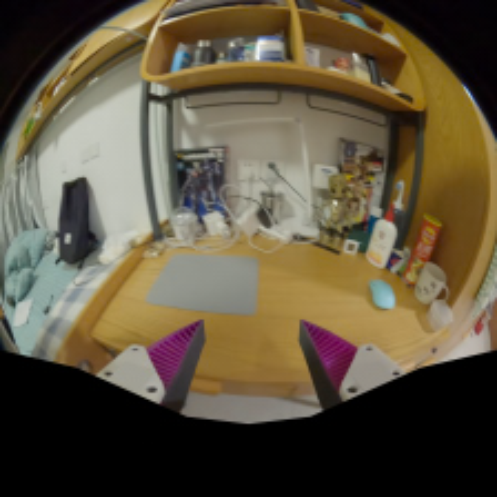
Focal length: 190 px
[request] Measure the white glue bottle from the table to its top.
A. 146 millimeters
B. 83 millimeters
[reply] A.
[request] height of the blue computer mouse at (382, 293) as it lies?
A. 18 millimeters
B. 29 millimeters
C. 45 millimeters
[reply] B.
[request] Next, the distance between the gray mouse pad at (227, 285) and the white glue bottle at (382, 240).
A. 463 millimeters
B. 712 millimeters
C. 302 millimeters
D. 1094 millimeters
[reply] A.
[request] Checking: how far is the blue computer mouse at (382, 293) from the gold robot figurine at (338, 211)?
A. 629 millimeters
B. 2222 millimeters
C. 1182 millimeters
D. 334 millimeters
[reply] D.
